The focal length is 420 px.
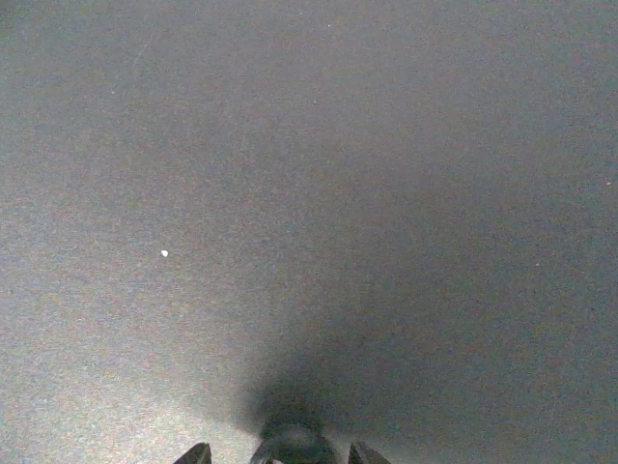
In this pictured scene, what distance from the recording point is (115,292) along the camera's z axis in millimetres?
127

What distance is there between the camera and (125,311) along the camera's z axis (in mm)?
127

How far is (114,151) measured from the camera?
134mm

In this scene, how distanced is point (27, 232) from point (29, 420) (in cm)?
6.0

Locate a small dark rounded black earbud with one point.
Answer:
[292, 447]

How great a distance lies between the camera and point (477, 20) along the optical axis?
138 millimetres

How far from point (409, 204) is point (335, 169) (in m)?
0.025

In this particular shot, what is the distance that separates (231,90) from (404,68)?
5.6 cm

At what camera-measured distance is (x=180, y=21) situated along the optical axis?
0.462ft

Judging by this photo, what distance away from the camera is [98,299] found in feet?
0.417

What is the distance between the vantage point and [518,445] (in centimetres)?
11.9

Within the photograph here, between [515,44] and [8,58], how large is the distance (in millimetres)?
173

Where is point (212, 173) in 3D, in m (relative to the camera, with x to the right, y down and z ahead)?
(-0.031, -0.019, 0.133)

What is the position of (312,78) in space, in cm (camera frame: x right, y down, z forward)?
(0.1, -5.0, 13.6)

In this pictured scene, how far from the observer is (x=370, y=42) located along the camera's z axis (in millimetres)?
138
